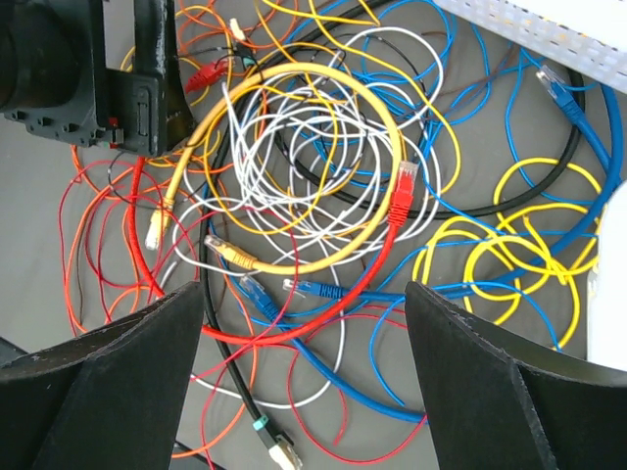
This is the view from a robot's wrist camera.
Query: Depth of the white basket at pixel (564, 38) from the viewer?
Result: 209 millimetres.
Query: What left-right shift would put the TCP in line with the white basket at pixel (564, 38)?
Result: 143 millimetres right.
